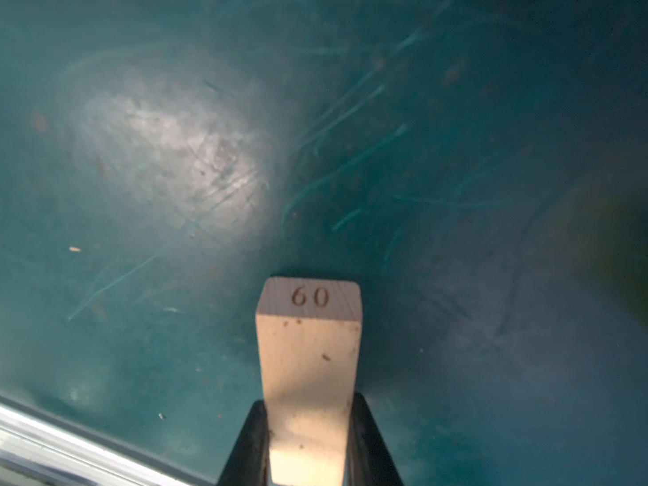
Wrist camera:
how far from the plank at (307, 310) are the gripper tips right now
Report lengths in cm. roughly 4.5 centimeters
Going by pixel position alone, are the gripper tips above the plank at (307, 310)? no
